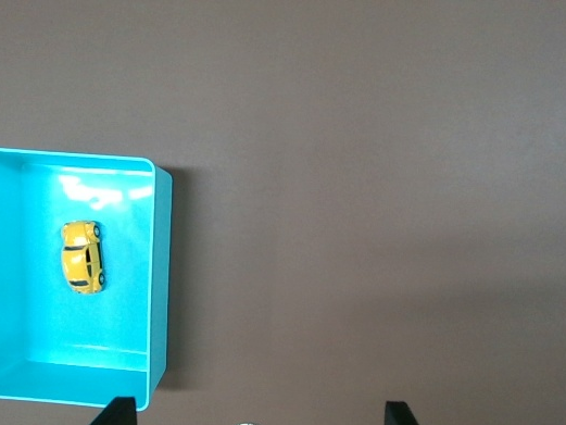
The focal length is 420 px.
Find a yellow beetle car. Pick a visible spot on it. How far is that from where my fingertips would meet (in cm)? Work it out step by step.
Where the fingertips would meet: pixel (261, 424), depth ≈ 16.4 cm
Yellow beetle car: pixel (83, 266), depth ≈ 58.3 cm
Ahead = object depth - fingertip depth = 58.3 - 16.4 = 41.9 cm
Right of the fingertips ≈ -27.5 cm
Down from the fingertips ≈ -6.0 cm
Total distance = √(ahead² + right² + down²) = √(41.9² + (-27.5)² + (-6.0)²) = 50.5 cm
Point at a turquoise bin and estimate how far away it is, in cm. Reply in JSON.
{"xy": [43, 342], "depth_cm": 63.8}
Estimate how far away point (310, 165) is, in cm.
59.1
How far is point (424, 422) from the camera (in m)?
0.641
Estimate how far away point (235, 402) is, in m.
0.644
